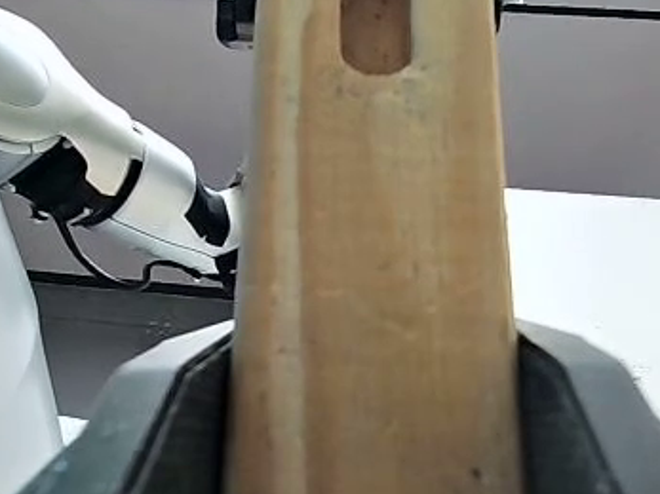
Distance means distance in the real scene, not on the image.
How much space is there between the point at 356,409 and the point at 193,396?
0.83 inches

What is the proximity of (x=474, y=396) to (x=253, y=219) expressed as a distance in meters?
0.042

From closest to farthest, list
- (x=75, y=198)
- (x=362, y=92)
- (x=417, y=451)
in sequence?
(x=417, y=451)
(x=362, y=92)
(x=75, y=198)

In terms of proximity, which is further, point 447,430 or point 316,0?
point 316,0

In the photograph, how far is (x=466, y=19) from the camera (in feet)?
0.321

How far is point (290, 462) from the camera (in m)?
0.075

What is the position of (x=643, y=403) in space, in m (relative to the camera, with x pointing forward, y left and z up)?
(0.062, -0.036, -0.018)

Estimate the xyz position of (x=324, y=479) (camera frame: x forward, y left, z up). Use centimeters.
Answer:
(7.3, 0.1, -3.0)

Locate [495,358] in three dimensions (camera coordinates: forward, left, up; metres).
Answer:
(0.079, -0.023, -0.016)

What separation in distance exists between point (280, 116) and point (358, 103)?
0.013 metres

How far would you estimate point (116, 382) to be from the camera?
7.5 centimetres

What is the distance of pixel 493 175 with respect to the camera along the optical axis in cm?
8.9

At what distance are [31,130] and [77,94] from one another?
0.113 ft

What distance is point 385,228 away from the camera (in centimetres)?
8.7

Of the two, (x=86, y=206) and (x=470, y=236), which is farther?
(x=86, y=206)

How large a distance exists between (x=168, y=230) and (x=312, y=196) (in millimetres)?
374

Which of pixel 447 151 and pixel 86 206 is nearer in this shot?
pixel 447 151

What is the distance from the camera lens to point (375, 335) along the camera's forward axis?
0.081m

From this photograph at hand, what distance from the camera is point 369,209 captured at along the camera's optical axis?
0.088 meters

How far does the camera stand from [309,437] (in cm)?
7.6

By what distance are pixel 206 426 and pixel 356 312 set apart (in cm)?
2.5

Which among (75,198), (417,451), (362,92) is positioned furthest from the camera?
(75,198)

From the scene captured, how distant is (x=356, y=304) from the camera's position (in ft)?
0.271
